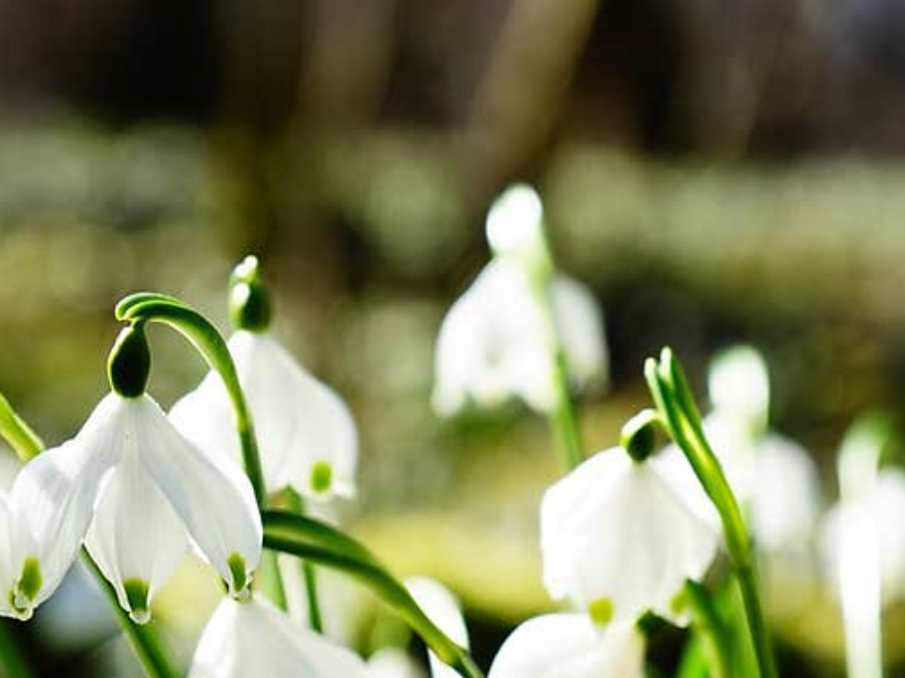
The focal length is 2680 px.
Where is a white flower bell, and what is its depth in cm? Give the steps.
Pixel: (128, 500)
Opposite edges: (13, 522), (243, 479)
Apparent size = √((243 - 13)² + (522 - 479)²) = 234 px
Actual size ≈ 2.1 cm
Distance from the camera = focal length × actual size / apparent size = 2680 × 2.1 / 234 = 24.1 cm
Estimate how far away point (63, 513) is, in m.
0.243
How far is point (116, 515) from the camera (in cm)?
24.4
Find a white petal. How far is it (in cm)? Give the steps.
Pixel: (60, 504)
Opposite edges: (13, 606), (110, 394)
Apparent size = √((110 - 13)² + (606 - 394)²) = 233 px
Actual size ≈ 2.1 cm
Distance from the camera = focal length × actual size / apparent size = 2680 × 2.1 / 233 = 24.2 cm
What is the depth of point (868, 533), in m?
0.355
